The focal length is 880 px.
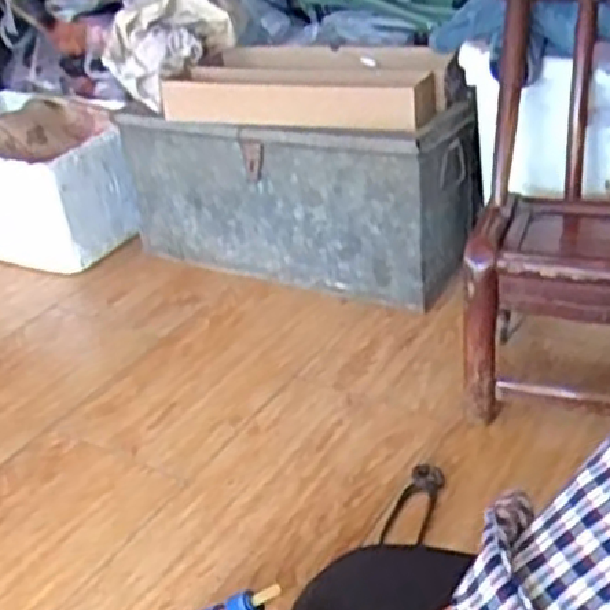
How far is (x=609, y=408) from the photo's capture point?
1.248 m

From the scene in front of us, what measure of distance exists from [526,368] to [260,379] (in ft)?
1.434

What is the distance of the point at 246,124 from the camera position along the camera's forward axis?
1.559 m

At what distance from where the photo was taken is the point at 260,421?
1375 mm

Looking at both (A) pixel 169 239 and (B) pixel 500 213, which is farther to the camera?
(A) pixel 169 239

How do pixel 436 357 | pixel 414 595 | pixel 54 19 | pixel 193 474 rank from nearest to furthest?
pixel 414 595
pixel 193 474
pixel 436 357
pixel 54 19

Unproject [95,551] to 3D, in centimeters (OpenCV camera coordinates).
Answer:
(-27.6, 32.6, 117.8)

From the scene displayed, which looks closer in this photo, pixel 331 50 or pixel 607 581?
pixel 607 581

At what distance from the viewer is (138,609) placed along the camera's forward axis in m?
1.091

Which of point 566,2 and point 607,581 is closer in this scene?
point 607,581

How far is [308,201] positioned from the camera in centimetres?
155.0

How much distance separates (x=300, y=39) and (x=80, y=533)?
1.026 metres

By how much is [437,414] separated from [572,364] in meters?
0.259

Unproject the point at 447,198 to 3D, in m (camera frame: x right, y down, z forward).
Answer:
(0.247, -0.185, 1.524)

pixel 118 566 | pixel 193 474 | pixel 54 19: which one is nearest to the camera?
pixel 118 566

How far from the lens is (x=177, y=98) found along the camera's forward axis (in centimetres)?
155.7

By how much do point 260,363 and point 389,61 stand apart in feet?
2.008

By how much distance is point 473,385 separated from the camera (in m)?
1.271

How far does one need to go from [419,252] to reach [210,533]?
59.5 cm

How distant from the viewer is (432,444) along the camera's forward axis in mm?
1269

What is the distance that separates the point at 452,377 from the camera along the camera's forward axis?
1.391m

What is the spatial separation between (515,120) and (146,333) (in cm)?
76.0

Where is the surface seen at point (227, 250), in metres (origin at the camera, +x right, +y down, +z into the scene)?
(-0.150, -0.106, 1.722)
